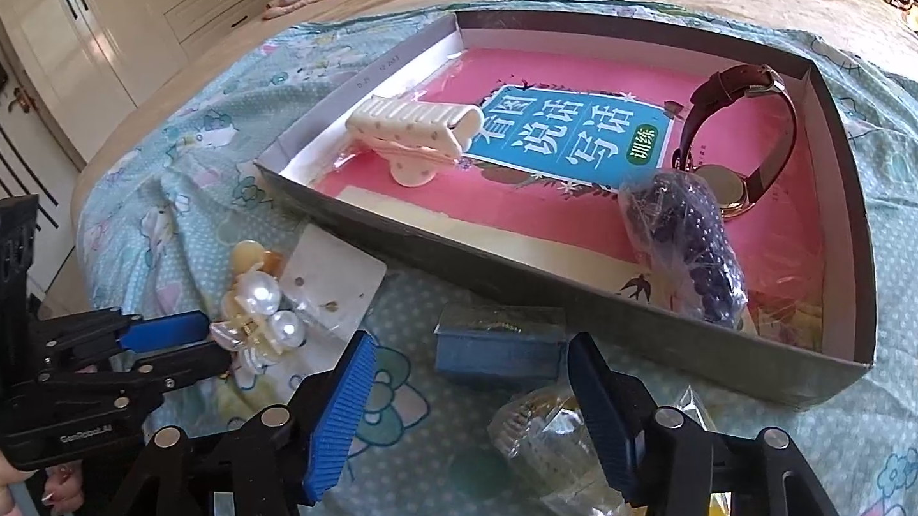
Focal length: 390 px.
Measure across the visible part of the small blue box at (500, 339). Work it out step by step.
True size ≈ 2.8 cm
Edge pixels: (498, 385), (503, 305)
Apparent size = √((503 − 498)² + (385 − 305)²) = 80 px
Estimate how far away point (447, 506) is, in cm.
11.5
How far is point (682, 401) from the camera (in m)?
0.120
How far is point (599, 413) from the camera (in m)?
0.085
